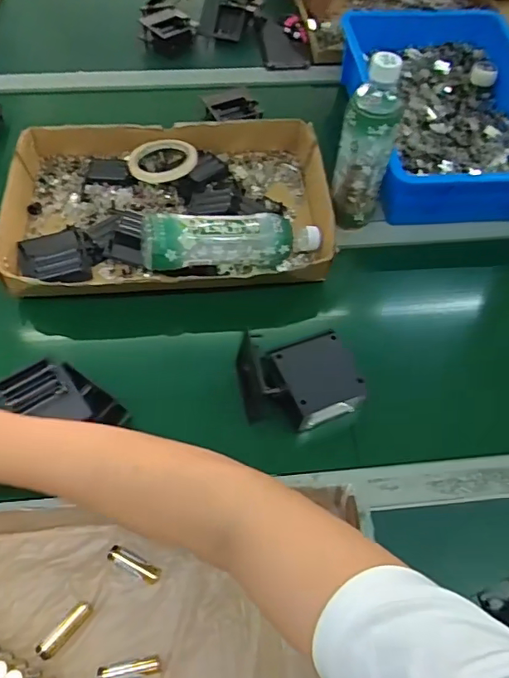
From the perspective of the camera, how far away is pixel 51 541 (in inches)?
18.67

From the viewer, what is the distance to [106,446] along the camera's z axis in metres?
0.395

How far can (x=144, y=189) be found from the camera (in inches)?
28.44

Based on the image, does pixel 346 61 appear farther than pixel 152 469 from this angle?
Yes

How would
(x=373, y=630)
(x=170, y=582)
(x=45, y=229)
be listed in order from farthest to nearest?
(x=45, y=229) → (x=170, y=582) → (x=373, y=630)

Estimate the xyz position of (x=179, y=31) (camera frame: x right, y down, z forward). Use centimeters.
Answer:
(-13.4, -54.8, 91.6)

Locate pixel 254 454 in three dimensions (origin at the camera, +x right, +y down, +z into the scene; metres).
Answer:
(0.000, 0.128, 0.567)

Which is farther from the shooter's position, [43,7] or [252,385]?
[43,7]

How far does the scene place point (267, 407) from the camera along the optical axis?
0.556 meters

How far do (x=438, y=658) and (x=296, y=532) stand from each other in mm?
116

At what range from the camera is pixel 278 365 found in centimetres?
54.8

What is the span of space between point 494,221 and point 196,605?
627 millimetres

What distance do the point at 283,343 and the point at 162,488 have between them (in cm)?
23.9

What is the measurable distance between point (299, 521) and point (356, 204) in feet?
1.510

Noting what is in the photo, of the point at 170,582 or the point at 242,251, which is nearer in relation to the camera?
the point at 170,582

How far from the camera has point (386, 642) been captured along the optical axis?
248 millimetres

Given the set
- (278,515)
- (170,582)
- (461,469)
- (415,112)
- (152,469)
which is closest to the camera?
(278,515)

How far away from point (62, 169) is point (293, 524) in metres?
0.635

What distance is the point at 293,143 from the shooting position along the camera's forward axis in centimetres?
79.3

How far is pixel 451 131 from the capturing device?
2.661ft

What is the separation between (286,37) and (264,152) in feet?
1.230

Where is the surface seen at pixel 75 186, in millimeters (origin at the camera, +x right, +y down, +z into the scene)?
(-257, -218, 735)

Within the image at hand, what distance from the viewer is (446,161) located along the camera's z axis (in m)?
0.736
